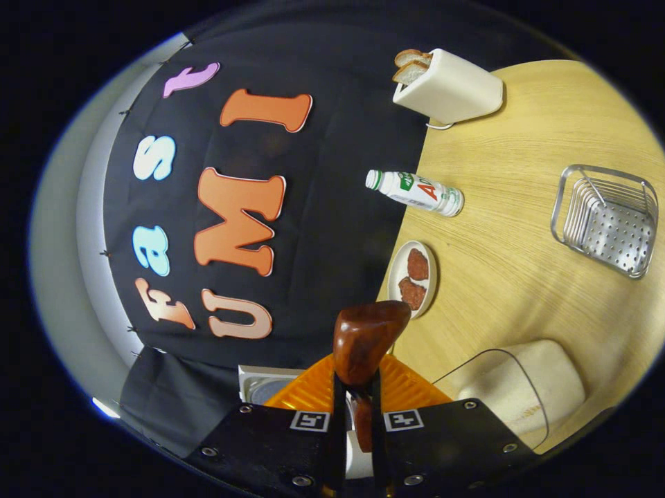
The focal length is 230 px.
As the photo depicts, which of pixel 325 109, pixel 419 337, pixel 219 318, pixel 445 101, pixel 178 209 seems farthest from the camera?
pixel 219 318

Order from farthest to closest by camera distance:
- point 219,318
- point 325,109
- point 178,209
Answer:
point 219,318
point 178,209
point 325,109

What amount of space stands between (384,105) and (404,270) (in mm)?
585

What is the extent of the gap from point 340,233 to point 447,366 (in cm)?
53.7

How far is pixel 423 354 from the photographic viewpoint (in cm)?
39.7

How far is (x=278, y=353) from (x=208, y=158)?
89.7 cm

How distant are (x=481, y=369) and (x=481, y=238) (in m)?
0.243

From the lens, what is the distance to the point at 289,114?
1.820 ft

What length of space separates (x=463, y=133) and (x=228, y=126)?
0.669 m

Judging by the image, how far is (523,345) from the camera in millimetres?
172

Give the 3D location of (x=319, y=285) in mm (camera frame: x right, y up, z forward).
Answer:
(-47, -148, 786)

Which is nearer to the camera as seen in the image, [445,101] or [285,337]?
[445,101]

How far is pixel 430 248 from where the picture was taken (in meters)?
0.472

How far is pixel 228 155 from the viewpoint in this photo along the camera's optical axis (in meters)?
0.590

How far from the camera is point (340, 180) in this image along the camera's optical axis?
64.8 cm

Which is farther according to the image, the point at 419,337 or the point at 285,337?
the point at 285,337

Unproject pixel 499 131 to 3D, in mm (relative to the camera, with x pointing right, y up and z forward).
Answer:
(289, 246, 258)

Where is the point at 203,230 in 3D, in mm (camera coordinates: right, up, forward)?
(-449, 73, 674)

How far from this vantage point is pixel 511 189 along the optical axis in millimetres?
245

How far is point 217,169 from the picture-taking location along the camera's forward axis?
60.2 centimetres

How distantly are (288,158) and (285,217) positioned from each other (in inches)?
8.33

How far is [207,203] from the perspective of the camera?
639 millimetres
